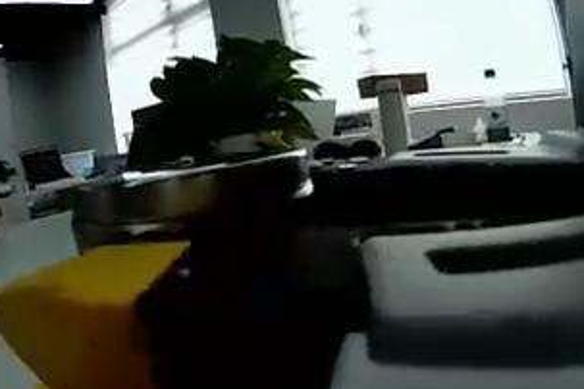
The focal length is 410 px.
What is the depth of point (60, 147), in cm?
508.0
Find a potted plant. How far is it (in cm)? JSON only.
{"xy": [228, 106], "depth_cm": 87.5}
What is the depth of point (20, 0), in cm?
309.9
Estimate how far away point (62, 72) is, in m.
4.791
